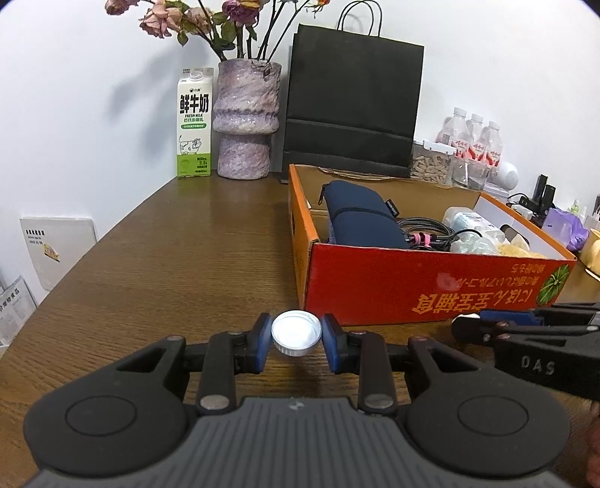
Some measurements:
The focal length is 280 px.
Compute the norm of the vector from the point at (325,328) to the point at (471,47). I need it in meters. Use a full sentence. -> The actual distance between the point at (325,328) and the point at (471,47) is close to 0.780 m.
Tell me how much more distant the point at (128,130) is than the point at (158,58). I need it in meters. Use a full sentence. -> The point at (128,130) is more remote from the camera than the point at (158,58) by 0.081 m.
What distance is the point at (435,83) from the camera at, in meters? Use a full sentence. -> From the lens, the point at (435,83) is about 0.530 m away.
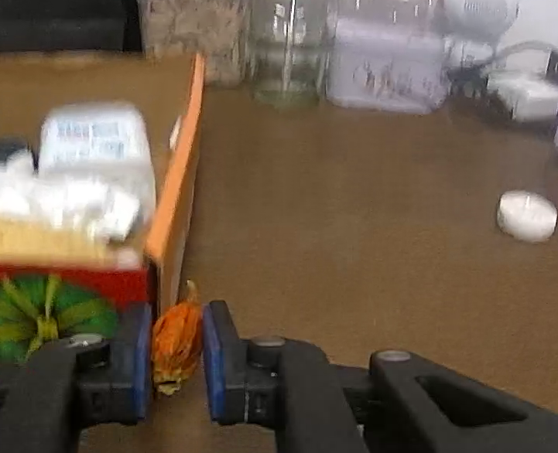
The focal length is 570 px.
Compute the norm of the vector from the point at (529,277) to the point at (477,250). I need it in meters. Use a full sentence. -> The actual distance between the point at (529,277) and the point at (477,250) is close to 0.036 m.
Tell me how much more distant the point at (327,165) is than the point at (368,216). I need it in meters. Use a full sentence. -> The point at (327,165) is more remote from the camera than the point at (368,216) by 0.053 m.
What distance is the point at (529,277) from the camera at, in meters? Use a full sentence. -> From the lens, the point at (529,277) is about 0.302 m away.
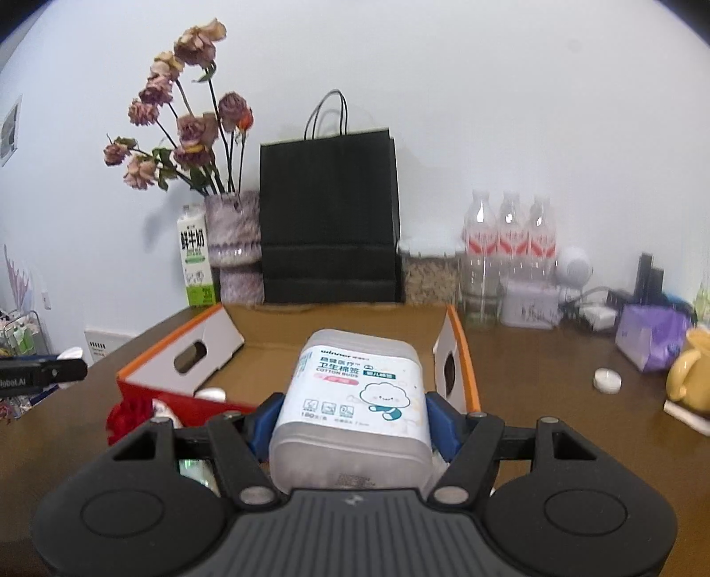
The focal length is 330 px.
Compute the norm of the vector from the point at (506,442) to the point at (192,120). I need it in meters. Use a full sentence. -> The actual distance between the point at (506,442) and the point at (192,120) is close to 0.604 m.
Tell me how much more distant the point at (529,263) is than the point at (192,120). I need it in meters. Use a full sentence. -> The point at (529,263) is more remote from the camera than the point at (192,120) by 0.119 m.
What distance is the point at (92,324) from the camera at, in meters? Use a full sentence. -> From the lens, the point at (92,324) is about 1.002 m away.
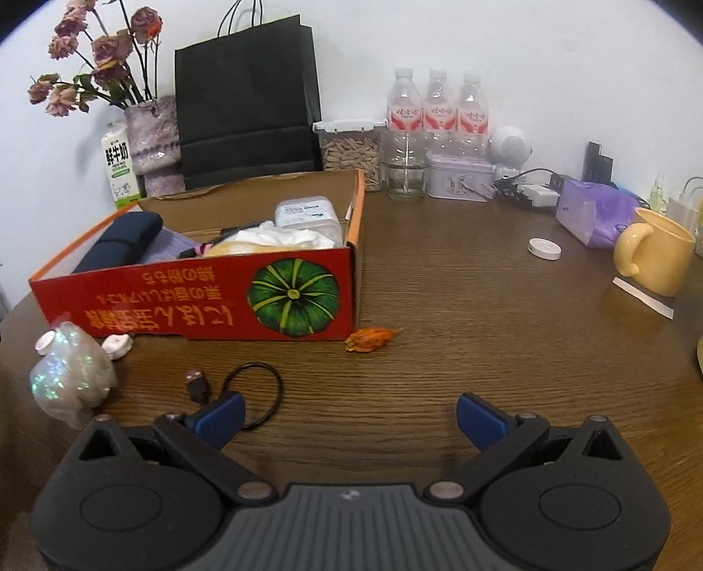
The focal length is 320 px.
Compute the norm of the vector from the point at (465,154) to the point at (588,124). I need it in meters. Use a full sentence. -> The actual distance between the point at (465,154) and the point at (588,124) is close to 0.321 m.
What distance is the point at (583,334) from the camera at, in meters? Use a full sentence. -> From the lens, the point at (583,334) is about 0.215 m away.
